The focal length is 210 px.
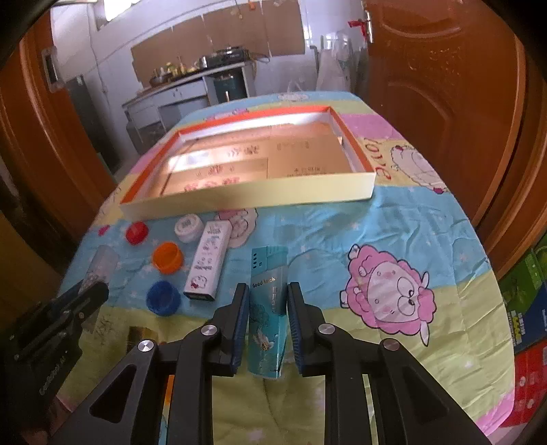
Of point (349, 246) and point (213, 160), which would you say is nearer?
point (349, 246)

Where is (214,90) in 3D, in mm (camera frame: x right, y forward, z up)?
(-467, 1420, 1203)

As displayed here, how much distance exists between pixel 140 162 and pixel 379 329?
488 mm

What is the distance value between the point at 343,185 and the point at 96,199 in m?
0.392

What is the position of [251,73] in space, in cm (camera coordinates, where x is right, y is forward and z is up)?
(-16.1, 143.0, 138.2)

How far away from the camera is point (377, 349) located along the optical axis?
0.208ft

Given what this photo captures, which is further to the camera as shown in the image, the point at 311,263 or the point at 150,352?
the point at 311,263

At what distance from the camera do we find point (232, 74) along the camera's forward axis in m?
1.337

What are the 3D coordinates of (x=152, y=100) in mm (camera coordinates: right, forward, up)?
(-1024, 1355, 1163)

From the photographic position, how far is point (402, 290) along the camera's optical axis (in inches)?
5.30

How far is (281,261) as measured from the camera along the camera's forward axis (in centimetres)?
11.9

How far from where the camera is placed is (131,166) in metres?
2.080

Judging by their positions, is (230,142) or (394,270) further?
(230,142)

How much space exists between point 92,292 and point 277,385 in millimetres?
156

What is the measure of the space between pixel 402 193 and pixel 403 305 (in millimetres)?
132

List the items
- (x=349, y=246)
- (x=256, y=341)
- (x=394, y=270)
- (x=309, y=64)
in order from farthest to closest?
(x=309, y=64) → (x=349, y=246) → (x=394, y=270) → (x=256, y=341)

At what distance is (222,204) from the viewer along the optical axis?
0.213m

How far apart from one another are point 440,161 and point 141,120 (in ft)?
7.188

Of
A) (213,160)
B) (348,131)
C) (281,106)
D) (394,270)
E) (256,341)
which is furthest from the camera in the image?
(281,106)

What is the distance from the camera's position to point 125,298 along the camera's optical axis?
16.8 centimetres

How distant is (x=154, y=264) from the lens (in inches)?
6.93

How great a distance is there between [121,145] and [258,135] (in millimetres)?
2853

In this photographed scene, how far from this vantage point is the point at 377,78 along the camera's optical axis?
0.678 metres
